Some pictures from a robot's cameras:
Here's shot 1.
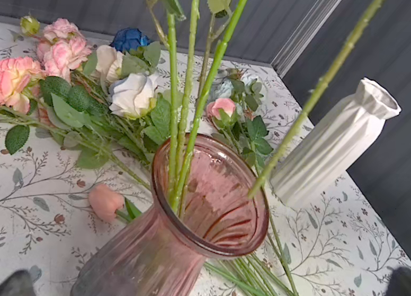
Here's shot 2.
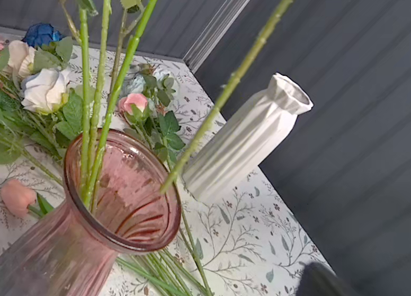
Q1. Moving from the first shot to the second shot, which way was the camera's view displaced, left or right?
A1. Right.

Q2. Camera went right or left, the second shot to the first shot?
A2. Left.

